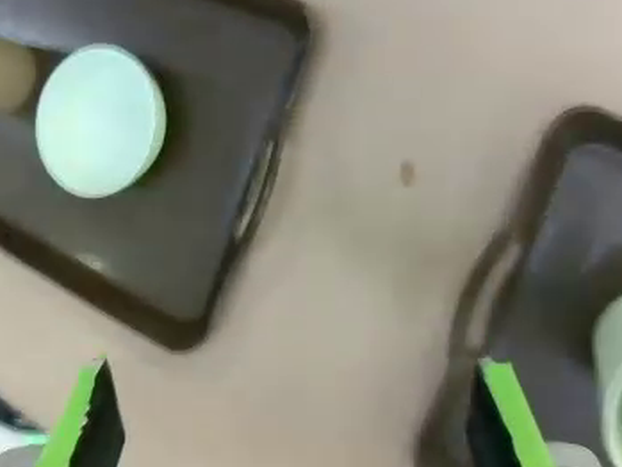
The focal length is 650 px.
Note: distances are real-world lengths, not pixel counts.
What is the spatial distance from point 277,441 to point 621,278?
290 millimetres

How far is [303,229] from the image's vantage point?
484mm

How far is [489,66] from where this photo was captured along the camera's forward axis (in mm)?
432

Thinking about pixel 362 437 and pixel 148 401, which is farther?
pixel 148 401

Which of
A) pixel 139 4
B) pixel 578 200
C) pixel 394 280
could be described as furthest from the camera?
pixel 139 4

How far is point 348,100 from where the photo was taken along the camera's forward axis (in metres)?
0.467

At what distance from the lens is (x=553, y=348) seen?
428mm

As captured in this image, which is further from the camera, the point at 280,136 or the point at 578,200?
the point at 280,136

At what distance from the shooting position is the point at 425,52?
1.464 ft

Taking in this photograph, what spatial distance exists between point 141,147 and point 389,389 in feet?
0.847

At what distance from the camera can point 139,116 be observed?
46.9 cm

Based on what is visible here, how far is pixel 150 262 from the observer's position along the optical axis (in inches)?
20.66

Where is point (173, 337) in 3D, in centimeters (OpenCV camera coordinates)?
(-10.9, 8.4, 50.4)

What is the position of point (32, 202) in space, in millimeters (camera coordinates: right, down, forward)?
(-257, -27, 562)

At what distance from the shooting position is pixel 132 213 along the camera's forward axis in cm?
52.6

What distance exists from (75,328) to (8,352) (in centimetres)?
9.8

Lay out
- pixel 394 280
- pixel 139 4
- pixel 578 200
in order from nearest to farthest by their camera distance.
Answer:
pixel 578 200
pixel 394 280
pixel 139 4

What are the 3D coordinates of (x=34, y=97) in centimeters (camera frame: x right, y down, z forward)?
(-25.6, -12.5, 55.4)

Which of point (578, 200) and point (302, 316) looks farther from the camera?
point (302, 316)

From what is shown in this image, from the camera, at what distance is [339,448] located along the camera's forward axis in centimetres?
48.8

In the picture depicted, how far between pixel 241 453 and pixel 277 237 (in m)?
0.184

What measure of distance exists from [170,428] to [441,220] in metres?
0.290

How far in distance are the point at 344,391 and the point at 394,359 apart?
4.7 cm
